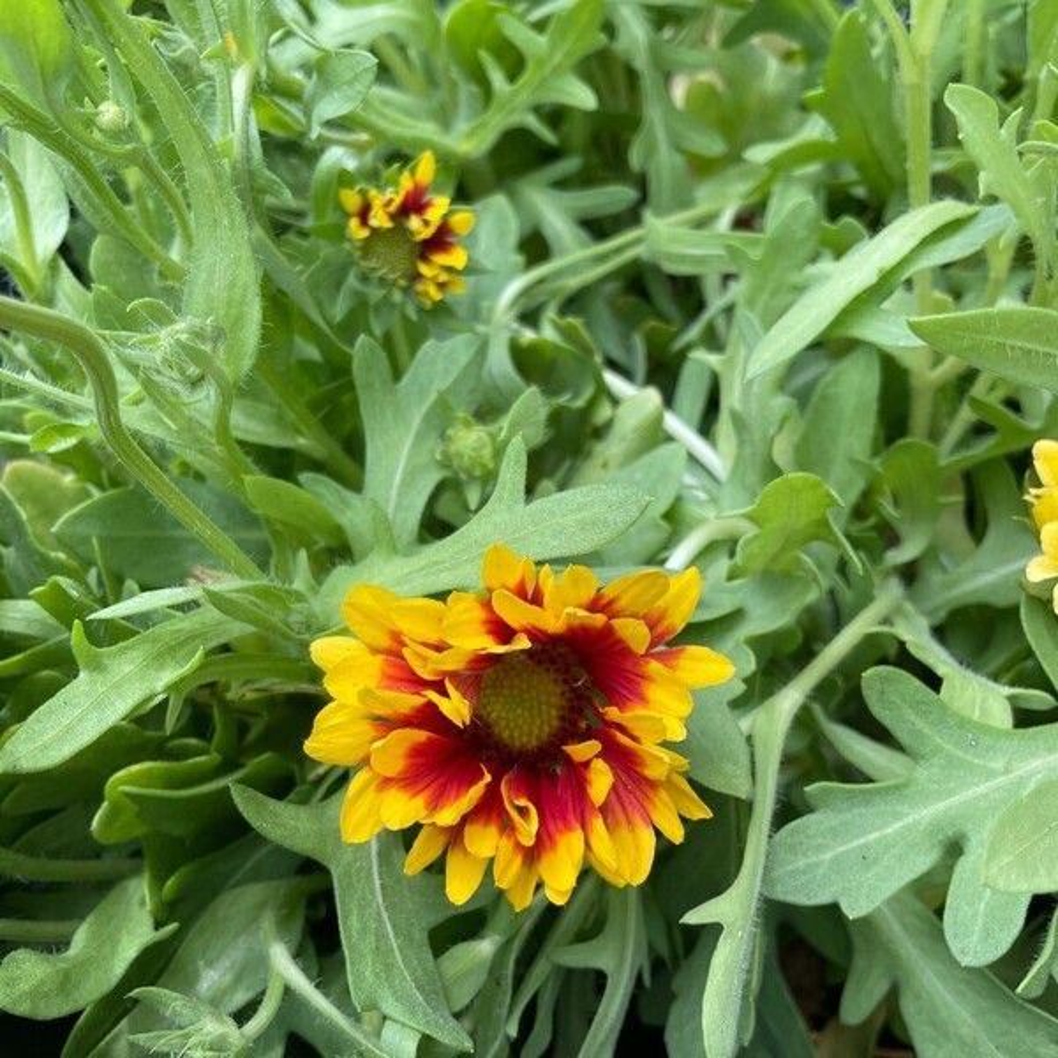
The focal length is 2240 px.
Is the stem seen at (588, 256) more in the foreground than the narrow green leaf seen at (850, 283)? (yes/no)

no

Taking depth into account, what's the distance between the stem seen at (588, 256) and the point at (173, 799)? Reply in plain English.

The point at (173, 799) lies at a distance from the stem seen at (588, 256) of about 0.160 m.

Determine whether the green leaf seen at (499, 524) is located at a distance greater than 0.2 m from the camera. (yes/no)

yes

